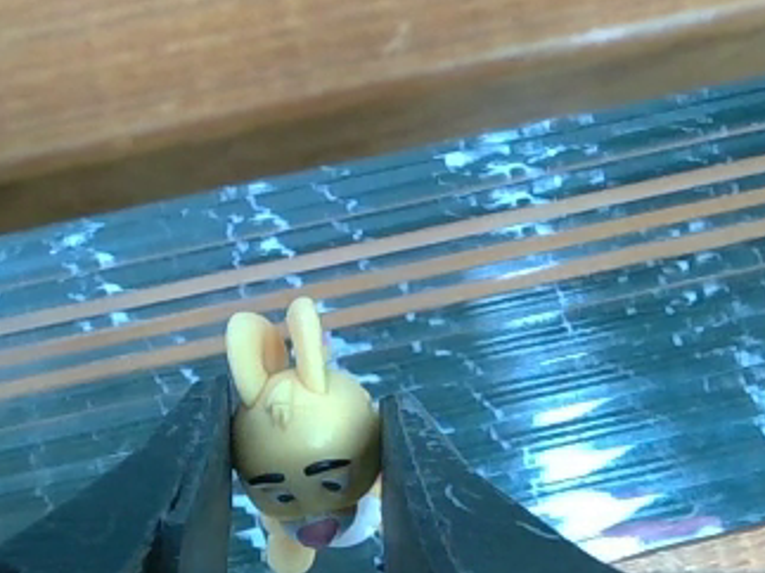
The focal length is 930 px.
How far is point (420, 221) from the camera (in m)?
0.364
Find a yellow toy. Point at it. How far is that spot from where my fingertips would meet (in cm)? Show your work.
Where the fingertips would meet: pixel (313, 417), depth ≈ 14.9 cm
Yellow toy: pixel (309, 420), depth ≈ 13.1 cm
Forward = object depth − fingertip depth = 13.1 − 14.9 = -1.8 cm
Right of the fingertips ≈ 0.0 cm
Down from the fingertips ≈ -0.2 cm
Straight-line distance = √(forward² + right² + down²) = √((-1.8)² + 0.0² + (-0.2)²) = 1.8 cm
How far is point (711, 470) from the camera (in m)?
0.322
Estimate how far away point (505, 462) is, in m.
0.328
